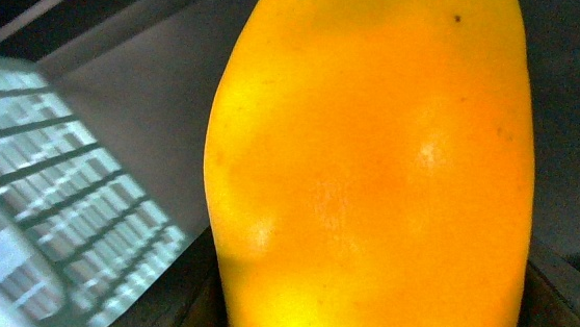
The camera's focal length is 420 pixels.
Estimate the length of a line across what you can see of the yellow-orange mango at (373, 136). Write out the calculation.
Physical span ≈ 5.7 cm
Edge pixels: (206, 136), (532, 136)
Span in pixels = 532 − 206 = 326 px
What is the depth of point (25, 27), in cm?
60.4
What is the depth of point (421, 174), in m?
0.06
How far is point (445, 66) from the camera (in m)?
0.06
